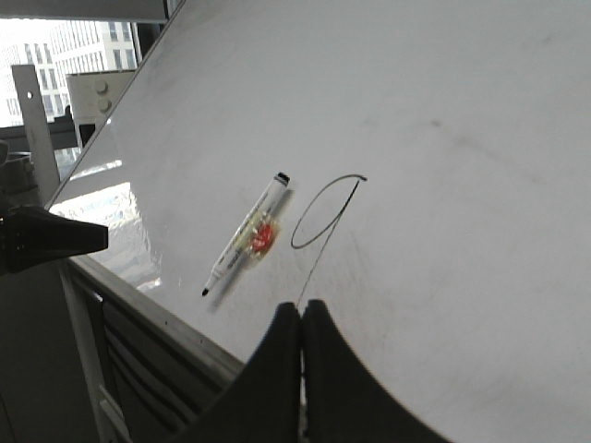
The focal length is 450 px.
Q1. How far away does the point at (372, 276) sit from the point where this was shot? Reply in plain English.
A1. Seen from the camera, the point at (372, 276) lies at a depth of 34.7 cm.

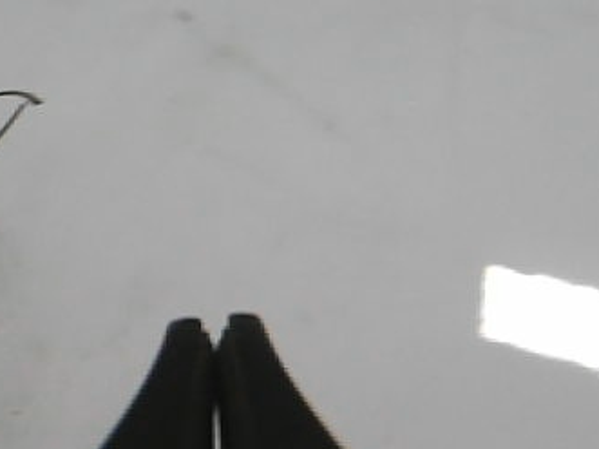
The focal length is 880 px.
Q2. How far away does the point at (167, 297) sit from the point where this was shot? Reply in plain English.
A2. Seen from the camera, the point at (167, 297) lies at a depth of 32.0 cm.

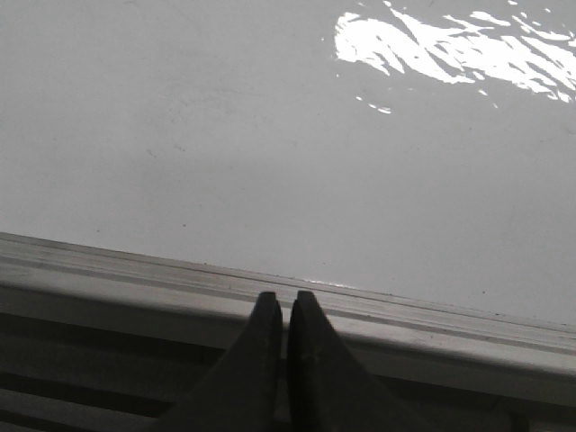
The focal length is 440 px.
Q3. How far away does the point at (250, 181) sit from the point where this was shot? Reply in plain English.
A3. Seen from the camera, the point at (250, 181) lies at a depth of 17.9 cm.

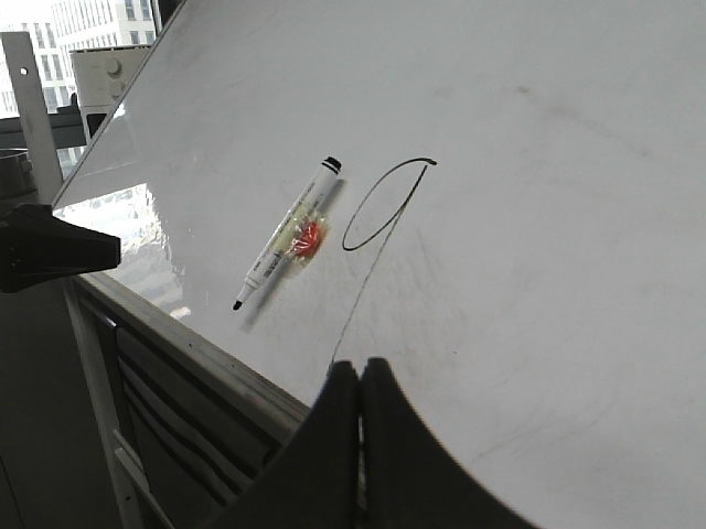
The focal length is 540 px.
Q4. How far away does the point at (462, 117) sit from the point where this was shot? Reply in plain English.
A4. Seen from the camera, the point at (462, 117) lies at a depth of 38.9 cm.

